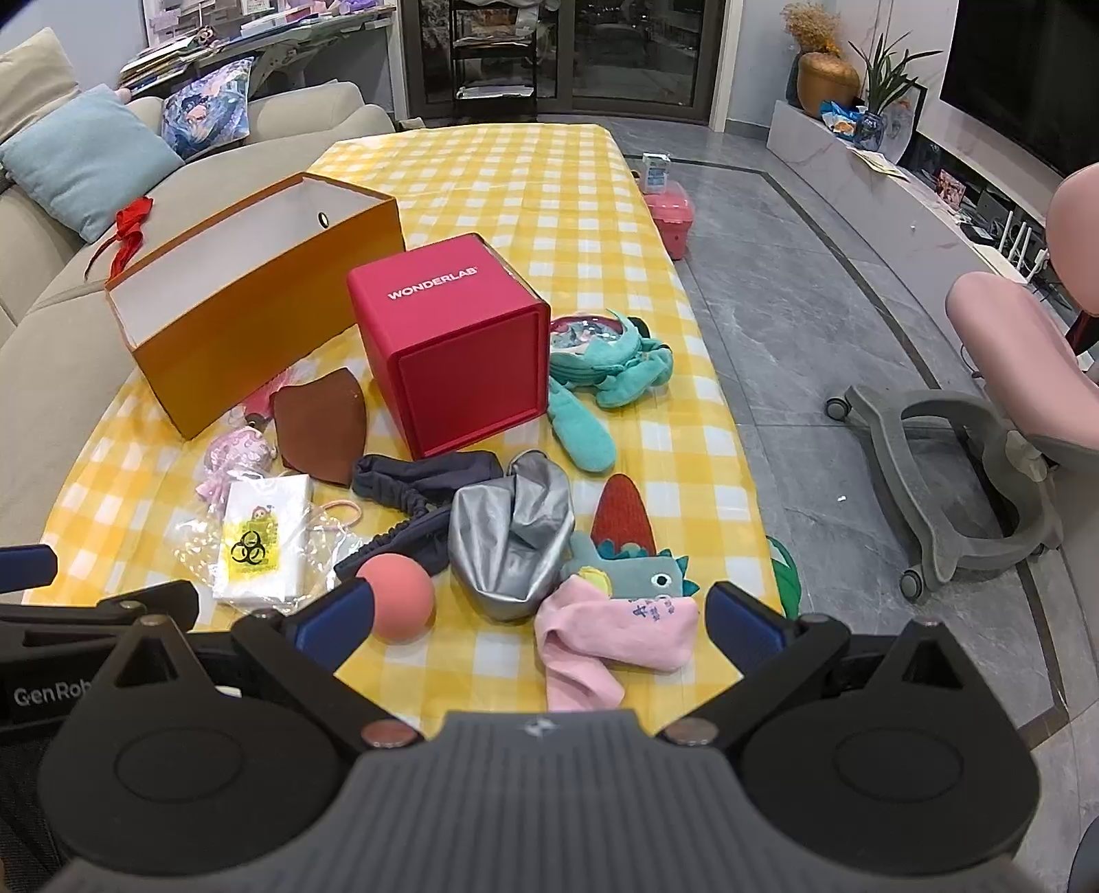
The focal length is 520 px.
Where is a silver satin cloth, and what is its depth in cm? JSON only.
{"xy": [513, 525], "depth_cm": 32.2}
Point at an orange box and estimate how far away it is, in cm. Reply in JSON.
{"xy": [242, 296], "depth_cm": 36.4}
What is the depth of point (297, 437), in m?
0.384
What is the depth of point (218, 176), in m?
0.837
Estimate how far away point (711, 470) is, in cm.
37.9
